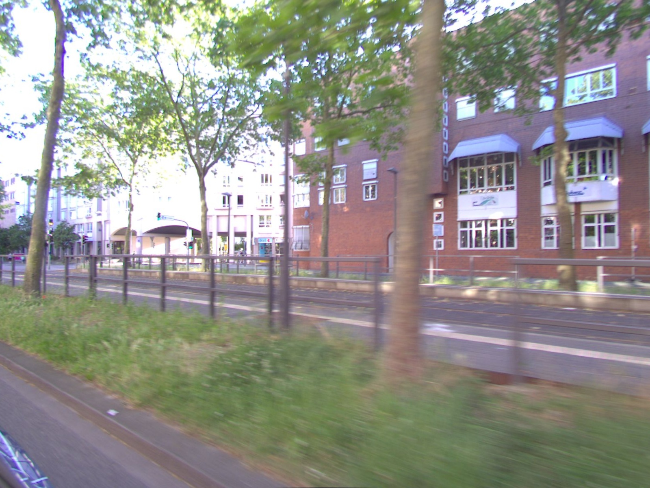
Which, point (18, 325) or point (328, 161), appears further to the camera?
point (328, 161)

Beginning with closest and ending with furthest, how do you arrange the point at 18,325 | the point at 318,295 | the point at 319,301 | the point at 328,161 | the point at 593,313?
the point at 18,325 → the point at 593,313 → the point at 319,301 → the point at 318,295 → the point at 328,161

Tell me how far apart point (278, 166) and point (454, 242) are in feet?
103

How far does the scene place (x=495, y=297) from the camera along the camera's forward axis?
1164 cm

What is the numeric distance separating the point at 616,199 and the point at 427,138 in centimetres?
2564

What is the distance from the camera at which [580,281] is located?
12.7 metres

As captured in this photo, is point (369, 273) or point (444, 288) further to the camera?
point (369, 273)

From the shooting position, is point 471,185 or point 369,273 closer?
point 471,185

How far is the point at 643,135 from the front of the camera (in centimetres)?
2265

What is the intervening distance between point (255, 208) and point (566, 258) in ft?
174

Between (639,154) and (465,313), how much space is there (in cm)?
2094

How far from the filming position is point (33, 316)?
6.95 metres

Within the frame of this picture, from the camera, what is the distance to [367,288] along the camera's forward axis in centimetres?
1440

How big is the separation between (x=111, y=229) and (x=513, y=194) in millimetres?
57638

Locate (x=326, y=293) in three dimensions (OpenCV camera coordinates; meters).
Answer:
(0.05, 1.70, 14.47)

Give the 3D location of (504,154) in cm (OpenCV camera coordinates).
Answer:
(1219, -590, 2742)

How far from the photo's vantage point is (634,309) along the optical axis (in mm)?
9627

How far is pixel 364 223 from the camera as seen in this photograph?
34.6 m

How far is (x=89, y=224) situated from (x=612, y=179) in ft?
233

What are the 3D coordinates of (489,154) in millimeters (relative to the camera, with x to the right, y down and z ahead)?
(11393, -6012, 27907)

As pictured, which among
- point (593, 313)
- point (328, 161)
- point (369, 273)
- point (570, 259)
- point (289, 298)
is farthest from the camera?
point (369, 273)

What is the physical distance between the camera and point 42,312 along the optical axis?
812cm

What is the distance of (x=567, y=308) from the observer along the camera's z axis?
33.3 feet
